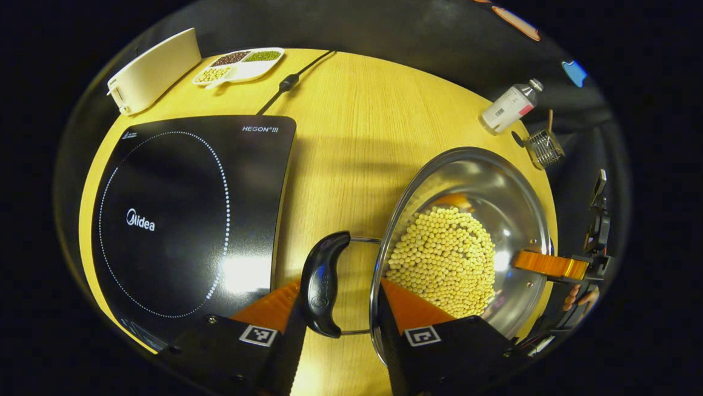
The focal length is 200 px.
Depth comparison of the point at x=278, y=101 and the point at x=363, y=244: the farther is the point at x=278, y=101.
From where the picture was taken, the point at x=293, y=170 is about 194 millimeters away.
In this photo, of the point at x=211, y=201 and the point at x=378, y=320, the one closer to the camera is the point at x=378, y=320.
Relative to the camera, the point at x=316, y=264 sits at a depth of 109 millimeters.
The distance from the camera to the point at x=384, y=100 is 264 millimeters.
